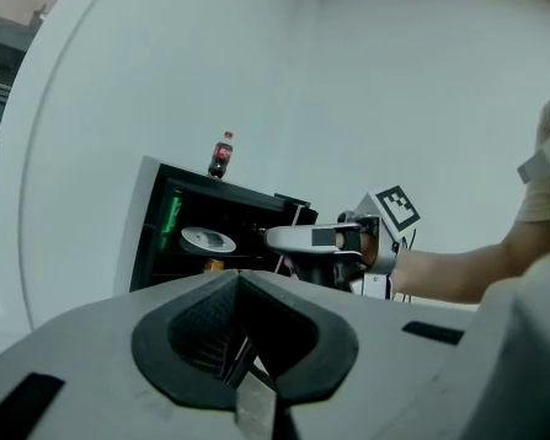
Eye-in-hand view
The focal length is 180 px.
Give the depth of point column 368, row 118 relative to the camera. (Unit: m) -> about 0.743 metres
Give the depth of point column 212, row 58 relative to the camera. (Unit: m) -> about 0.495 metres
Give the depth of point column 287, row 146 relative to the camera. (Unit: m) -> about 0.891 metres
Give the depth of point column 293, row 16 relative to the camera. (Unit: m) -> about 0.750 metres
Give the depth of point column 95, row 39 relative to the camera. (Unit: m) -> about 0.189 metres
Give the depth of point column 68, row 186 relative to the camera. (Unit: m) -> about 0.302 metres
